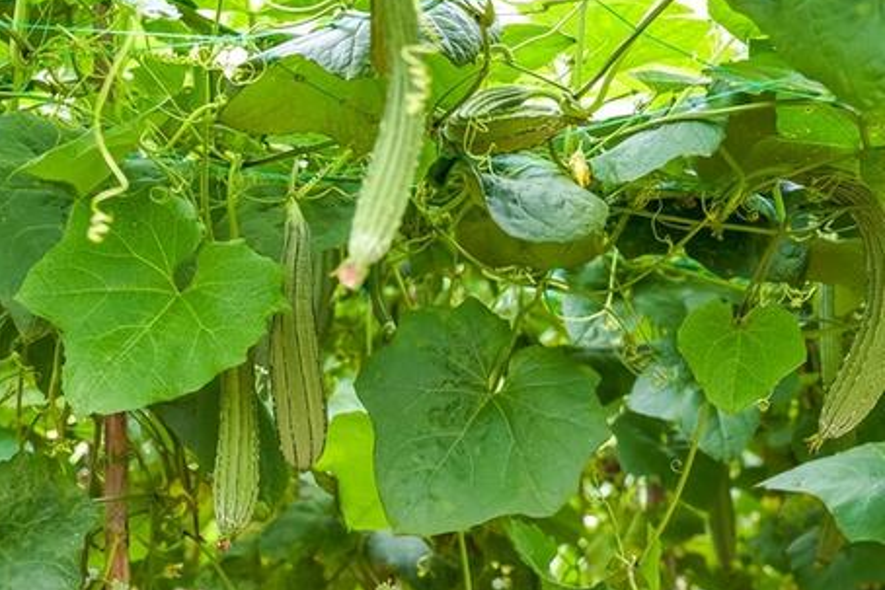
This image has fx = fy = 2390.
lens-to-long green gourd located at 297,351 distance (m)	2.31
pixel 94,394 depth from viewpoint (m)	2.24
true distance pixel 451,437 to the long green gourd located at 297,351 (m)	0.24
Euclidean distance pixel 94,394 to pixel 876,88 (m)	0.76
